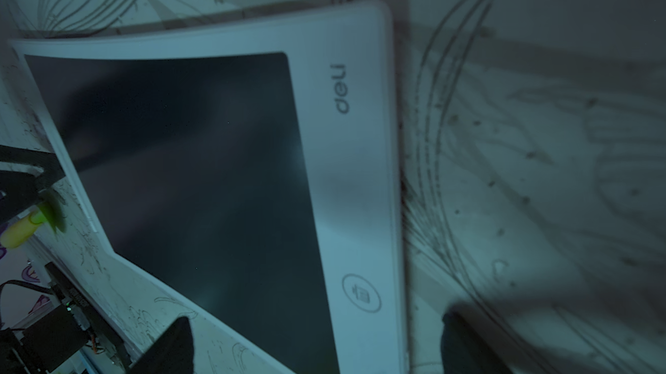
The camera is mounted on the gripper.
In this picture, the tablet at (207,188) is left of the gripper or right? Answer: left
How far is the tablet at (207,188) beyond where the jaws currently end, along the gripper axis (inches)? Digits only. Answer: 2.2
